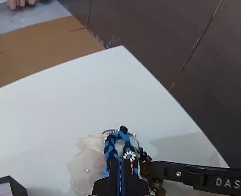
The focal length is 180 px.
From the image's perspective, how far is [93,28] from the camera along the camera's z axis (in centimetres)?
110.3

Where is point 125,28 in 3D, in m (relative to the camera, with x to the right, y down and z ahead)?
(0.028, -0.351, 0.857)

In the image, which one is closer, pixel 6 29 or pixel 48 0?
pixel 6 29

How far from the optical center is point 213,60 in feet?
1.785

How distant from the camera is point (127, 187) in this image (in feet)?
0.296

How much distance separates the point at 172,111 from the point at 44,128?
195mm

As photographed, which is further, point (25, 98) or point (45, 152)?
point (25, 98)

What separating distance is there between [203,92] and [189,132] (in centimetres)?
42.2

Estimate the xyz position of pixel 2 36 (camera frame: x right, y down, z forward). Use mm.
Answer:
(-817, -452, 994)

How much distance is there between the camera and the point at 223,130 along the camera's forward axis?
0.589 metres

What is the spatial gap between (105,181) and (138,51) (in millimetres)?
805

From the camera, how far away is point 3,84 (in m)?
0.767

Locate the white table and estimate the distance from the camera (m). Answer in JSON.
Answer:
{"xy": [30, 107], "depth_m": 0.234}

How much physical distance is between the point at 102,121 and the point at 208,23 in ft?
1.652

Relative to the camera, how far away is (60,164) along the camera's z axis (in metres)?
0.195

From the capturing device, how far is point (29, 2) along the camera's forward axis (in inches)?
48.11

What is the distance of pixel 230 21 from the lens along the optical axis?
441 mm

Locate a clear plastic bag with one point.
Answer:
(86, 171)

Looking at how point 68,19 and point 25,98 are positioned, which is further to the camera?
point 68,19
